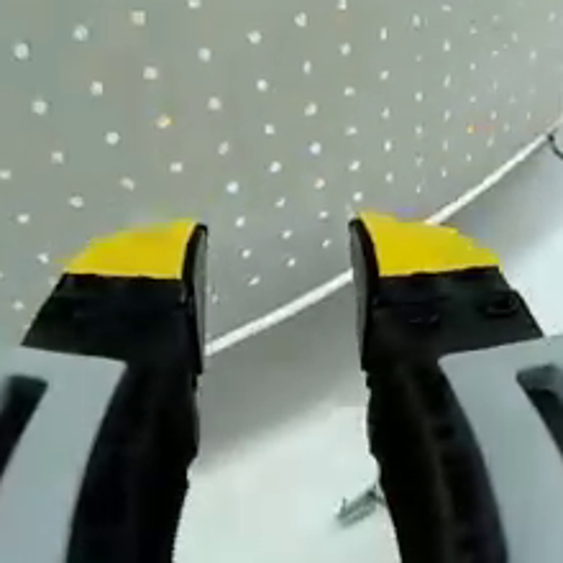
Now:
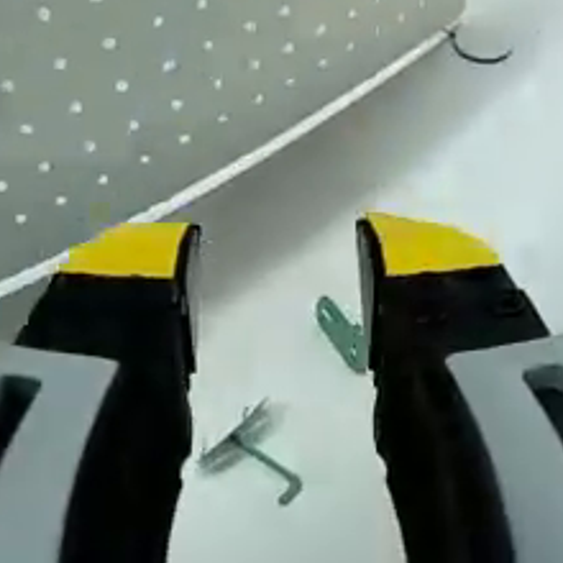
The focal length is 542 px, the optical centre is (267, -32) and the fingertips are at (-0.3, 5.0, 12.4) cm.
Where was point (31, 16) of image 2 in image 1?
[151, 123]
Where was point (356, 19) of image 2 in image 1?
[451, 119]
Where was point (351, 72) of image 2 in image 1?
[445, 169]
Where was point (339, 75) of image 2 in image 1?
[433, 172]
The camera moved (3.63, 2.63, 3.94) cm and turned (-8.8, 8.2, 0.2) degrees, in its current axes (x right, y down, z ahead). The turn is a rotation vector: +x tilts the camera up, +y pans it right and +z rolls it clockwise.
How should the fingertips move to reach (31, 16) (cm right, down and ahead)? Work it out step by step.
Same point in image 1: (151, 123)
Lens distortion: too large to triangulate
Depth by eye ≈ 21.3 cm
Right of the camera ≈ -10.0 cm
Down from the camera ≈ 2.0 cm
Offset = (right, down, depth) - fingertips = (-10.0, 2.0, 21.3) - (-0.3, 5.0, 12.4) = (-9.7, -3.0, 8.9) cm
Would the fingertips close on that exact spot? no
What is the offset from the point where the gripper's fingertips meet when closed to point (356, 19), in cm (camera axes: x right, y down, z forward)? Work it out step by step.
Same point in image 1: (451, 119)
Lens distortion: too large to triangulate
Depth by eye ≈ 35.1 cm
Right of the camera = (x - centre x) × depth / focal length = (356 - 267) × 35.1 / 542 = 5.8 cm
Down from the camera = (y - centre y) × depth / focal length = (19 - (-32)) × 35.1 / 542 = 3.3 cm
Offset = (right, down, depth) - fingertips = (5.8, 3.3, 35.1) - (-0.3, 5.0, 12.4) = (6.1, -1.7, 22.7) cm
Would the fingertips close on that exact spot? no
